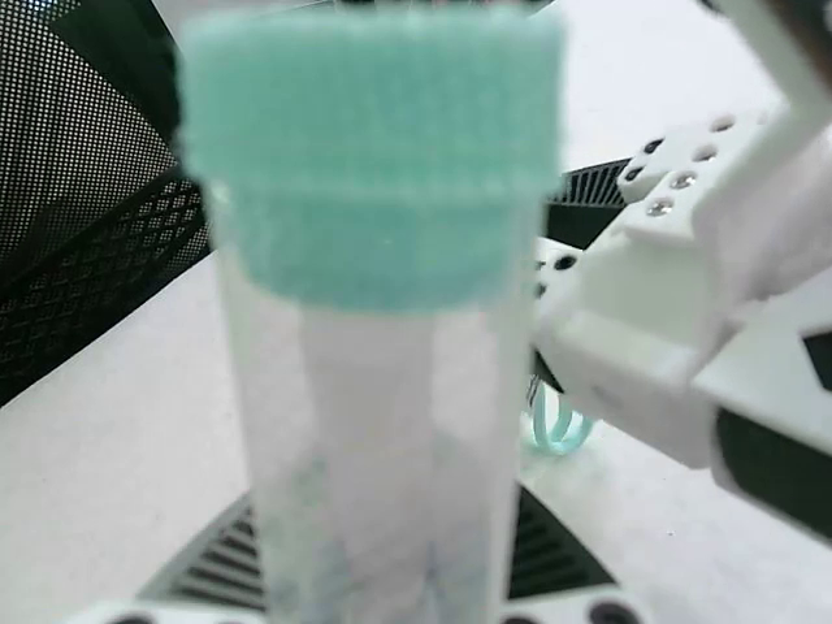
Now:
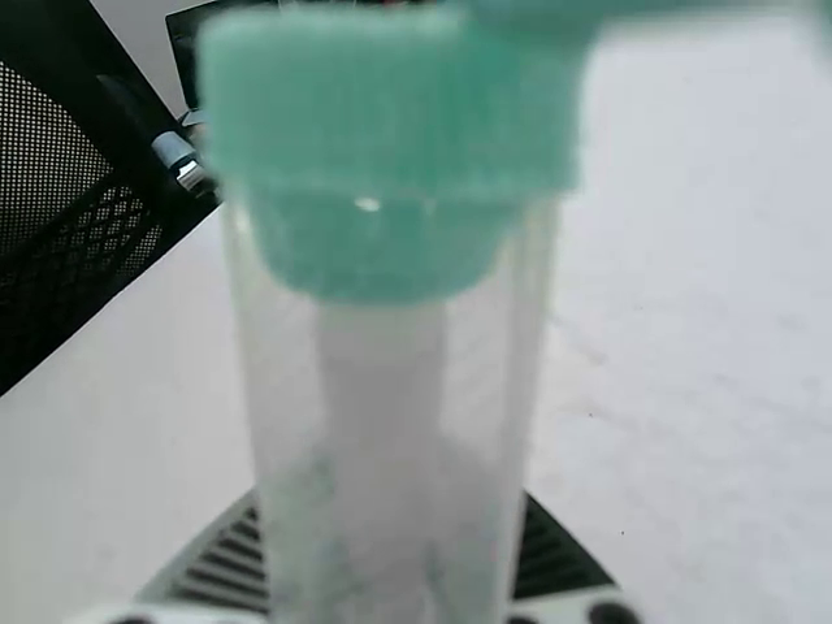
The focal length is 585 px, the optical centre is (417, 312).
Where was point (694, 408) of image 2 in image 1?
hidden
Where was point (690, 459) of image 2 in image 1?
hidden
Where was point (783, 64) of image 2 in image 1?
out of view
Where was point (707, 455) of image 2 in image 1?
hidden
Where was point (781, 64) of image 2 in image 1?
out of view
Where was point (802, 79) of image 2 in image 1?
out of view
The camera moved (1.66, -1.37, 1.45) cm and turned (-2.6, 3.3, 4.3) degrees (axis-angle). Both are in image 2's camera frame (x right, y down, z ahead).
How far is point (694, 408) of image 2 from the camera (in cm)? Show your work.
Same point in image 1: hidden, so can't triangulate
Depth ≈ 20.5 cm
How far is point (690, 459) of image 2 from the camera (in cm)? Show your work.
Same point in image 1: hidden, so can't triangulate
Depth ≈ 19.6 cm
